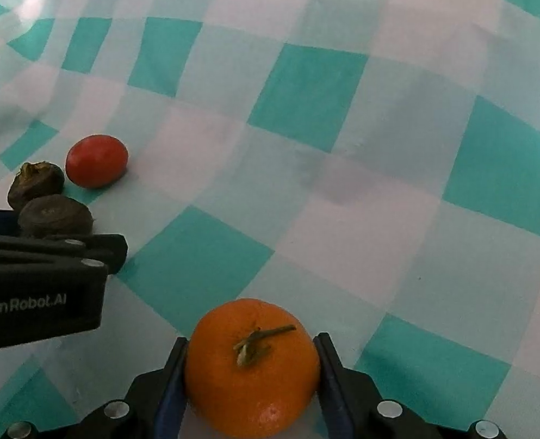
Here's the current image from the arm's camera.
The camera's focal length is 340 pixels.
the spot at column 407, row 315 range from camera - 118 millimeters.
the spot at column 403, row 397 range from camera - 97 millimeters.
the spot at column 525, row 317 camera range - 92 millimeters.
